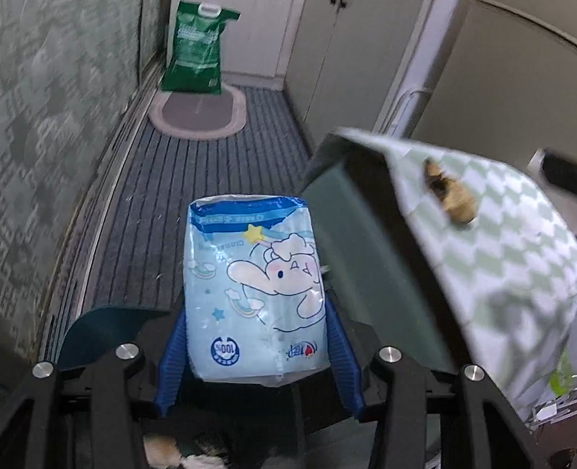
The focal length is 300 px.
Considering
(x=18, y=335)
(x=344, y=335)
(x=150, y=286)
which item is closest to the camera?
(x=344, y=335)

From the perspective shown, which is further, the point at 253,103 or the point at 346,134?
the point at 253,103

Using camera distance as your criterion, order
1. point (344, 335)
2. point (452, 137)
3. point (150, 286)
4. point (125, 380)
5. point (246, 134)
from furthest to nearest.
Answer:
point (246, 134), point (150, 286), point (452, 137), point (344, 335), point (125, 380)

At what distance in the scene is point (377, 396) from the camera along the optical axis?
0.226 ft

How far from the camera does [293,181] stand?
91.8cm

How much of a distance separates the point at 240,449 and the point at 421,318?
1.329 feet

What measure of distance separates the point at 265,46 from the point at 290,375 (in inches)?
56.18

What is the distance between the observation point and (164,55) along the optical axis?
1168 mm

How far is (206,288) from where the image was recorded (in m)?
0.103

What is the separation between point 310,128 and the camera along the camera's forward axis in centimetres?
102.3

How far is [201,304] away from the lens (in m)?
0.099

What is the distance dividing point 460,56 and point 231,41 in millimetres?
1064

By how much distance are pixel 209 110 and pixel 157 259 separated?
2.392ft

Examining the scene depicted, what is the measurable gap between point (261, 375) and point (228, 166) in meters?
0.850

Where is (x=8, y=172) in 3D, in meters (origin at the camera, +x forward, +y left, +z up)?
(0.227, 0.322, 0.068)

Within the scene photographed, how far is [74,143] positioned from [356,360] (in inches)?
22.04

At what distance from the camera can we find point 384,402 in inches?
2.63

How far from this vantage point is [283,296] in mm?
107

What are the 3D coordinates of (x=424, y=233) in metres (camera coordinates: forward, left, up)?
(0.163, -0.079, 0.000)

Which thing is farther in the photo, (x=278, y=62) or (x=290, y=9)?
(x=278, y=62)

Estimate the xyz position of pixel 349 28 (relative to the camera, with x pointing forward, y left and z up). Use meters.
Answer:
(0.705, -0.193, 0.586)

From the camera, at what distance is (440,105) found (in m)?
0.507

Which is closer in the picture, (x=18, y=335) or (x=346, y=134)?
(x=346, y=134)
